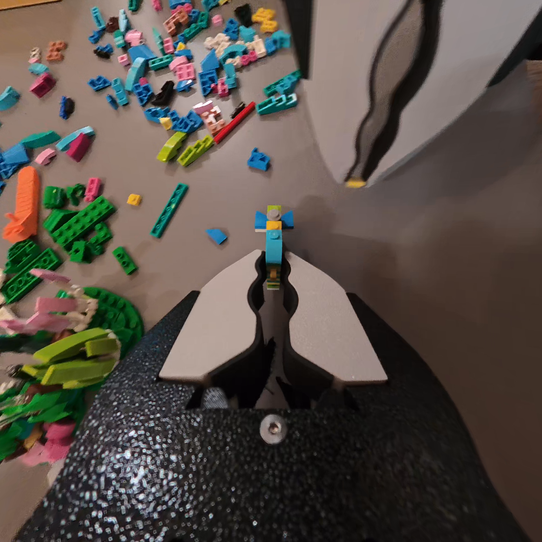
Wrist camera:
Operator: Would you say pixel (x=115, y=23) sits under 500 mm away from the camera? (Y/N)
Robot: Y.
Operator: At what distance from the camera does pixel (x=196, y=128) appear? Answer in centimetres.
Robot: Around 19.4 cm.
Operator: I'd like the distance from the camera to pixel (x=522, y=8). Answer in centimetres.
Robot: Around 6.3 cm.
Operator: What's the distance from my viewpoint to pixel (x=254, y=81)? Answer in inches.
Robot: Around 7.9 in.
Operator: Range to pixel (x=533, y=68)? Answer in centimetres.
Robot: Around 20.9 cm.
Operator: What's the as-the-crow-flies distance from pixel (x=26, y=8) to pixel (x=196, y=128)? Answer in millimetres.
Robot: Around 305 mm.
